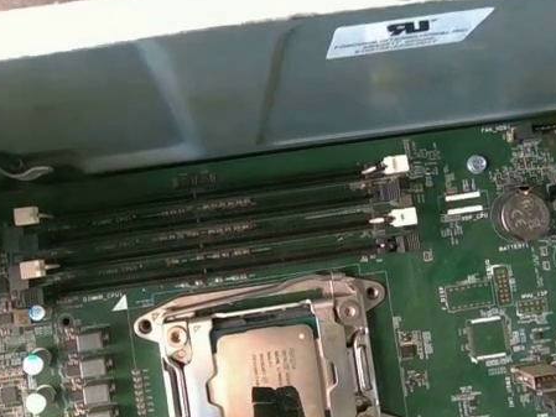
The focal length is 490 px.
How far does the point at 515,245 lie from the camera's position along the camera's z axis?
8.36 inches

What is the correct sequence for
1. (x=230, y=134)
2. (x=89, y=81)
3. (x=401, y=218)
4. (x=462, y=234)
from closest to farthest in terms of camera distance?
(x=89, y=81) → (x=230, y=134) → (x=401, y=218) → (x=462, y=234)

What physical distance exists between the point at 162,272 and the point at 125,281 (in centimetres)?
1.5

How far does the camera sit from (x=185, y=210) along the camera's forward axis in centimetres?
19.9

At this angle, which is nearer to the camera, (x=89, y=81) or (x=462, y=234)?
(x=89, y=81)

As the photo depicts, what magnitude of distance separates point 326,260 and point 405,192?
1.66 inches

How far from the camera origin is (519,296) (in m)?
0.211

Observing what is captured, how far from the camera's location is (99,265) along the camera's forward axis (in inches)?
7.59

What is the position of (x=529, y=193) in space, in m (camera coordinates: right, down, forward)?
(0.104, -0.006, 0.208)

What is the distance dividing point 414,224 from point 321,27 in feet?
0.394

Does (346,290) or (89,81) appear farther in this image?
(346,290)

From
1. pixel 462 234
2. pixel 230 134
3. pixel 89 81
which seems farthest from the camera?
pixel 462 234

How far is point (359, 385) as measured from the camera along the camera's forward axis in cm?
19.7

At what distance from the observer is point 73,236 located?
19.2 centimetres

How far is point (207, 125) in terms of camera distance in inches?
5.96

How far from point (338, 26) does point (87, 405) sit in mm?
173

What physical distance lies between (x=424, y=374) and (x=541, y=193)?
3.51 inches

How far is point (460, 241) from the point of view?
0.690ft

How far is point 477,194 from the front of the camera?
8.35 inches

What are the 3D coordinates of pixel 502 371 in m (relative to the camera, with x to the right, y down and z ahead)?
(0.093, 0.068, 0.208)

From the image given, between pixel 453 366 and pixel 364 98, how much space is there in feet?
0.406

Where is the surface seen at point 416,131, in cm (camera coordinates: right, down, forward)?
(5.9, -3.3, 21.2)

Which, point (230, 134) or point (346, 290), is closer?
point (230, 134)
